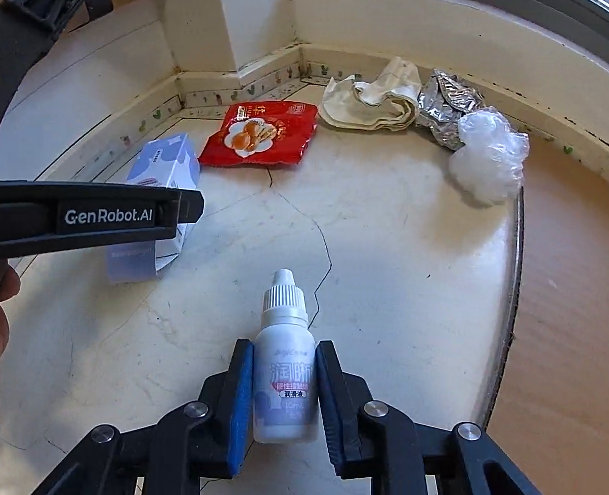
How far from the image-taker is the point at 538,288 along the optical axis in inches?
5.37

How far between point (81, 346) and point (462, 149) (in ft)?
0.812

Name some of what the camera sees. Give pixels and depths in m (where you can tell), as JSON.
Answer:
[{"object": "clear plastic wad", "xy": [489, 162]}, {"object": "small white dropper bottle", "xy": [284, 384], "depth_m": 0.098}, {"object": "red snack packet", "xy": [262, 133], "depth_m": 0.215}, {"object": "foil wad", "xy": [445, 105], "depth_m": 0.200}]

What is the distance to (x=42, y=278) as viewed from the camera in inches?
6.77

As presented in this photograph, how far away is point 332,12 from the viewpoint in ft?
0.809

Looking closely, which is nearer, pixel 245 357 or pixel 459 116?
pixel 245 357

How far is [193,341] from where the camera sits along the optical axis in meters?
0.141

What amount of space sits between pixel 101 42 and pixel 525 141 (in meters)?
0.329

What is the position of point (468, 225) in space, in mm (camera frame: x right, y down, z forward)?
(98, -14, 171)

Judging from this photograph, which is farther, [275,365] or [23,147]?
[23,147]

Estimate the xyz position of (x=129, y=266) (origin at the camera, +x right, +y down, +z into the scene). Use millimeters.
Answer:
(-89, 9, 145)

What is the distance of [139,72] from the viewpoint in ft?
0.786

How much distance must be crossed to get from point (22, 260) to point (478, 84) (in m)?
0.419

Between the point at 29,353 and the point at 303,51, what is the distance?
1.170ft

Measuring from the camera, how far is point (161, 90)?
0.261 m

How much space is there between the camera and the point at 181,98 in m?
0.278

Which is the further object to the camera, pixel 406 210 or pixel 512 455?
pixel 406 210

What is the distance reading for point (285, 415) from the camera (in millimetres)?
94
